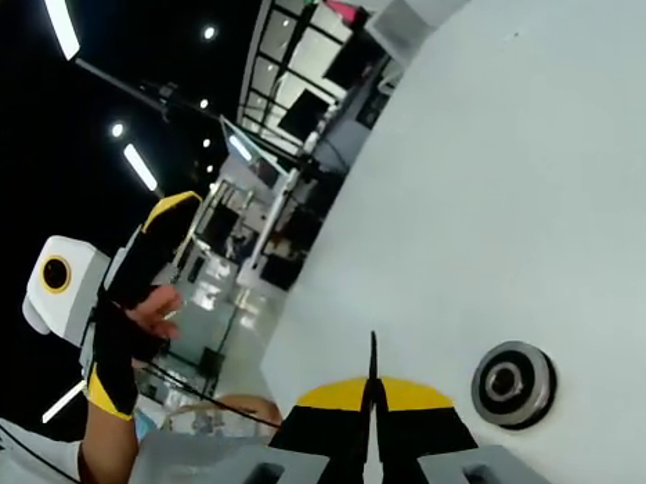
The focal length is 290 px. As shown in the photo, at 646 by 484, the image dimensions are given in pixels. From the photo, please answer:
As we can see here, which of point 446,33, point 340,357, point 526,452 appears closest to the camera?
point 526,452

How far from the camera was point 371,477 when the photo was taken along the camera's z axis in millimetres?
159

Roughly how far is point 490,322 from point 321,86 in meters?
4.188

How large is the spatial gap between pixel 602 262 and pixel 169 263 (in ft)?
0.827

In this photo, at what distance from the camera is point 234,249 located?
13.416ft

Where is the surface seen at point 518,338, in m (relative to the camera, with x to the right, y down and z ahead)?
(0.102, 0.053, 0.125)

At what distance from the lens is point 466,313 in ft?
0.556

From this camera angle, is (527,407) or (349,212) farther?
(349,212)

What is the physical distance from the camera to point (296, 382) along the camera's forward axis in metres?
0.363

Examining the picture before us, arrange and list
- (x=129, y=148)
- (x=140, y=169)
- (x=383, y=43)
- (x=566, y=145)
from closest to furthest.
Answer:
1. (x=566, y=145)
2. (x=383, y=43)
3. (x=129, y=148)
4. (x=140, y=169)

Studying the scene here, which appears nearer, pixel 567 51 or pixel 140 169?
pixel 567 51

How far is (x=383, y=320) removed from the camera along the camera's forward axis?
25.6 cm

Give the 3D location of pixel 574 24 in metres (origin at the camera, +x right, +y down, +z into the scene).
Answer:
(0.257, -0.241, 0.155)

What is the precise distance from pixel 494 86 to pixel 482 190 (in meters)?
0.165

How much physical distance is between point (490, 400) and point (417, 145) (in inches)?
14.31

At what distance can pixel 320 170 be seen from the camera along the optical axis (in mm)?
846

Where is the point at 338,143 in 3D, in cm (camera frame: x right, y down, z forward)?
(9.9, -73.5, 208.9)

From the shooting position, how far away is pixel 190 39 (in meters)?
2.463

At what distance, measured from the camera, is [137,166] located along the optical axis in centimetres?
265.2

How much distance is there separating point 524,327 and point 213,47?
156.82 inches

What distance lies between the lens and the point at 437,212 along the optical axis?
0.855ft

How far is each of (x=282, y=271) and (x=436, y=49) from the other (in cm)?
363.6

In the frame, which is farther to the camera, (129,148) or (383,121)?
(129,148)
